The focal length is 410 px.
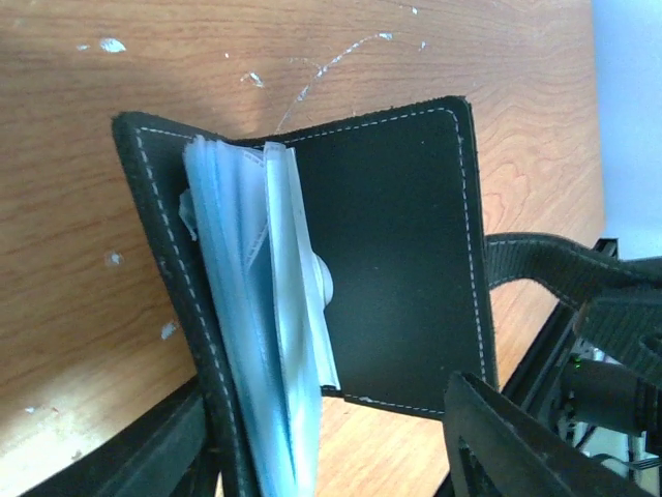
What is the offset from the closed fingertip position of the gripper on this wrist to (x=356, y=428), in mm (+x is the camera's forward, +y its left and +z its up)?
(95, -12, -49)

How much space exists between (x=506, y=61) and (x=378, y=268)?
0.277 metres

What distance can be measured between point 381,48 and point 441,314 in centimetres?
14.7

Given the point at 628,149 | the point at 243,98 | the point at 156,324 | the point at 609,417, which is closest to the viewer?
the point at 156,324

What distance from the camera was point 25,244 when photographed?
9.9cm

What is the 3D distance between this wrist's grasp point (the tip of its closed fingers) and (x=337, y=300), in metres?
0.033

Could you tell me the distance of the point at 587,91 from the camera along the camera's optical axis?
48.8 centimetres

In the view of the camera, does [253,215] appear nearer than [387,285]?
Yes

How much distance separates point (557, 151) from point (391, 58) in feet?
0.921

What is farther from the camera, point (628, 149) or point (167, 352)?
point (628, 149)

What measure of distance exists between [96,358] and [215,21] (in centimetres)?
11.3

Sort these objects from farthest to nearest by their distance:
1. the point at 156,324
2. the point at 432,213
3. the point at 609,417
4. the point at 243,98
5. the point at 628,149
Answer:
the point at 628,149, the point at 609,417, the point at 243,98, the point at 156,324, the point at 432,213

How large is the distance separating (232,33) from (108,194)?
7.2 centimetres

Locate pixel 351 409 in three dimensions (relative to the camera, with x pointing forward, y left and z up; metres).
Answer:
(0.187, -0.011, -0.074)

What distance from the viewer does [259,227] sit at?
0.083m

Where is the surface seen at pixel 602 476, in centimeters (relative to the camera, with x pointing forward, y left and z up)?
(5.3, -3.6, -3.0)

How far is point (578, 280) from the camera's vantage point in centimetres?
11.5

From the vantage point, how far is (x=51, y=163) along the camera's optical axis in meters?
0.103

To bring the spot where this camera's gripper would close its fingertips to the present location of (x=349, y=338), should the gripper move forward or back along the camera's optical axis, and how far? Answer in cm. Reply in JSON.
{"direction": "forward", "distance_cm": 2.9}

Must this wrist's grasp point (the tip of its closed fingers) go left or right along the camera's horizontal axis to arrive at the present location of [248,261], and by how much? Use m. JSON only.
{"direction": "left", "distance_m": 0.017}

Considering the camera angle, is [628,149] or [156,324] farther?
[628,149]

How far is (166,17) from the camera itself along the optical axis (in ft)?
0.405

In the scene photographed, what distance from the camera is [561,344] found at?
15.70 inches

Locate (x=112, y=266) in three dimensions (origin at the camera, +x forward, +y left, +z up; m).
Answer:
(0.114, 0.061, -0.005)

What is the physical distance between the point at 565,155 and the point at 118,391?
1.515ft

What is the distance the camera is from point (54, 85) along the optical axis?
0.339 ft

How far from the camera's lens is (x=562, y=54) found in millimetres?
413
